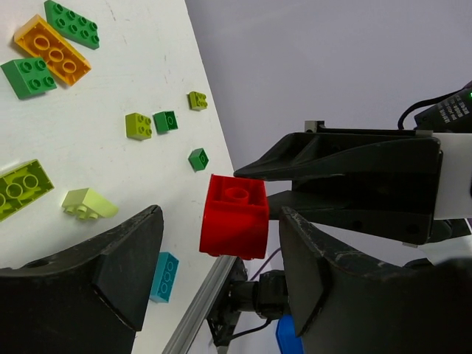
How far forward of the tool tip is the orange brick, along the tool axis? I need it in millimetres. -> Approx. 201 mm.
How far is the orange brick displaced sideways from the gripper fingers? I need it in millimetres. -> Left: 185 mm.
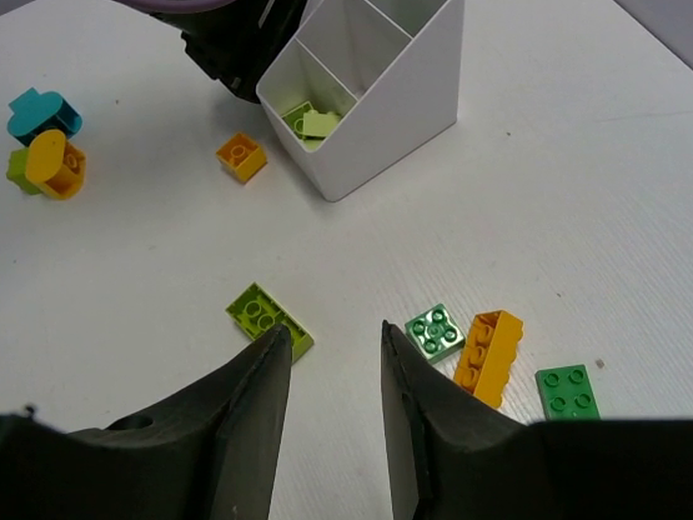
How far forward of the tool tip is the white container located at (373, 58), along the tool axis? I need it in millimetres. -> Approx. 315 mm.
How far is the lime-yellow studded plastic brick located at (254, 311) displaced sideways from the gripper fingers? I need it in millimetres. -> Left: 74 mm.
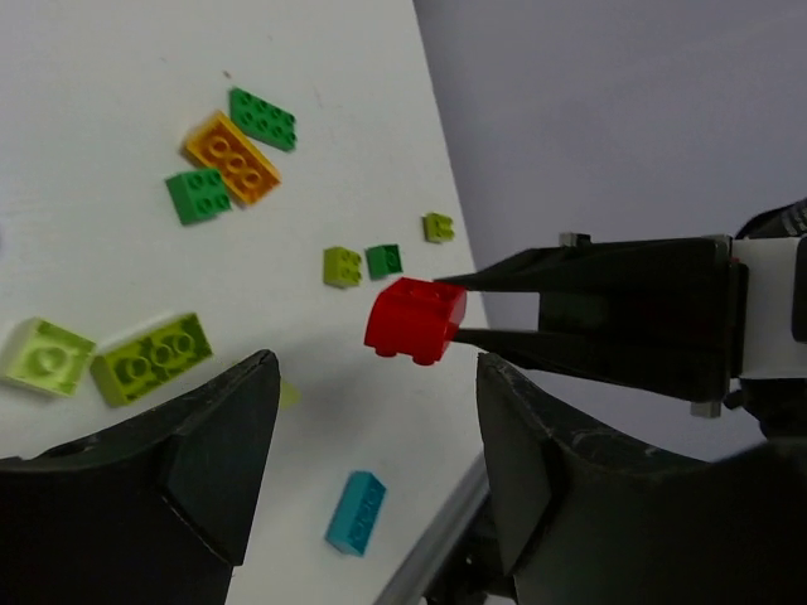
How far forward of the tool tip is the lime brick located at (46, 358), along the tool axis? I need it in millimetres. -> Approx. 53 mm.
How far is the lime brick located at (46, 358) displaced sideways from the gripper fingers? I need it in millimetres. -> Left: 170 mm.
